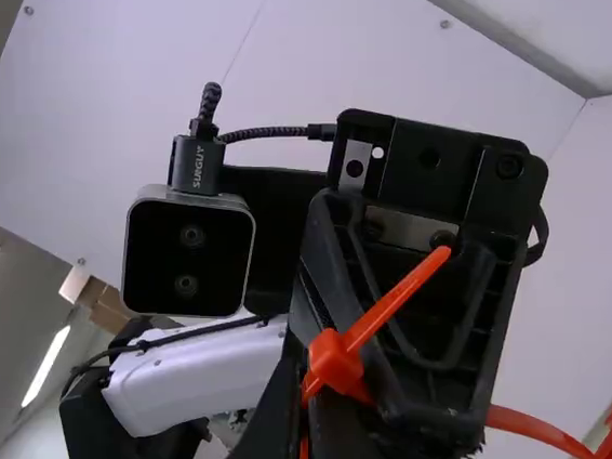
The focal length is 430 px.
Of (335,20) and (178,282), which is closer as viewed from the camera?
(178,282)

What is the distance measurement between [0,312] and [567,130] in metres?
3.912

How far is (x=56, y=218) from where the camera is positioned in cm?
82.5

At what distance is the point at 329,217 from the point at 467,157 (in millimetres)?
50

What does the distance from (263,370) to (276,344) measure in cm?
2.1

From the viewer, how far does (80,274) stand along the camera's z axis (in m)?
2.798

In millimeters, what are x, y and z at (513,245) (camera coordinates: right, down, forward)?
(60, 5, 122)

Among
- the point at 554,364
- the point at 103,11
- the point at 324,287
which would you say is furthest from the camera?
the point at 103,11

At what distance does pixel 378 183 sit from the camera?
14.6 centimetres

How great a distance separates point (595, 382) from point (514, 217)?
46.5cm

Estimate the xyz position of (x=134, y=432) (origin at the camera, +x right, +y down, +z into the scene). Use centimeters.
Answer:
(-11.9, 14.1, 29.5)

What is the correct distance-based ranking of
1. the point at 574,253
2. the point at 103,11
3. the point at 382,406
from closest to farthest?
1. the point at 382,406
2. the point at 574,253
3. the point at 103,11

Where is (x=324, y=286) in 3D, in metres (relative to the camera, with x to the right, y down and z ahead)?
(0.005, 0.015, 0.111)

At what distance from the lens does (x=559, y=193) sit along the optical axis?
71.2cm

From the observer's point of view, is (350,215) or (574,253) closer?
(350,215)

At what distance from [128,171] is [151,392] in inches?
24.22

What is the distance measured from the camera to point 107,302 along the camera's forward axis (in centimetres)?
282.0

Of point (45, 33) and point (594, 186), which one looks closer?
point (594, 186)

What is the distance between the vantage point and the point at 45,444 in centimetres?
411.7

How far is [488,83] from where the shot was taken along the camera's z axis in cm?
77.4

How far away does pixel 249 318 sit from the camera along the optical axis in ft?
0.957

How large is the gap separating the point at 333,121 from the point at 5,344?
396.0cm

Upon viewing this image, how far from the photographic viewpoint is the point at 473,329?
0.304ft
